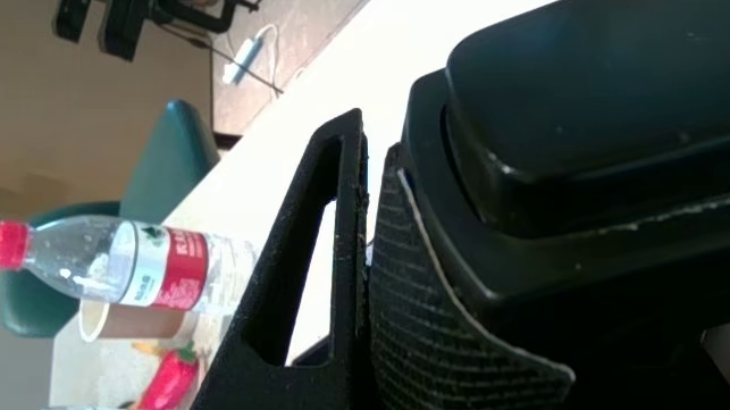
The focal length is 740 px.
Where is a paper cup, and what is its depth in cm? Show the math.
Location: (112, 321)
Opposite edges: (78, 321), (193, 321)
Size in the image = 193 - 78 = 115 px
Physical size: about 10.7 cm
Distance = focal length * physical size / size in the image = 740 * 10.7 / 115 = 68.9 cm
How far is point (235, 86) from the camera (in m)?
2.800
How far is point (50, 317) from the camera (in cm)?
146.2
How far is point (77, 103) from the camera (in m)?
2.612
